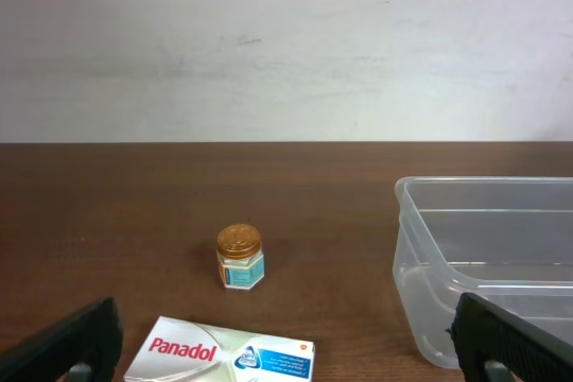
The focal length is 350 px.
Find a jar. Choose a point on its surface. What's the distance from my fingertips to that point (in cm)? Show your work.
Where the fingertips would meet: at (287, 313), depth ≈ 9.5 cm
Jar: at (239, 239), depth ≈ 30.9 cm
Ahead = object depth - fingertip depth = 30.9 - 9.5 = 21.4 cm
Right of the fingertips ≈ -4.5 cm
Down from the fingertips ≈ 0.9 cm
Distance = sqrt(ahead^2 + right^2 + down^2) = sqrt(21.4^2 + (-4.5)^2 + 0.9^2) = 21.9 cm
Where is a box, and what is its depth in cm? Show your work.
Pixel: (191, 351)
Edge pixels: (140, 349), (313, 349)
Size in the image = 313 - 140 = 173 px
Real size ≈ 12.2 cm
Depth = focal length * real size / size in the image = 350 * 12.2 / 173 = 24.7 cm
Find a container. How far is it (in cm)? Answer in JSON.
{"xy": [517, 240], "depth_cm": 35.4}
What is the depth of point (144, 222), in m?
0.415
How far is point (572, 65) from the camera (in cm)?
57.6
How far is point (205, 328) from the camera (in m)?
0.255
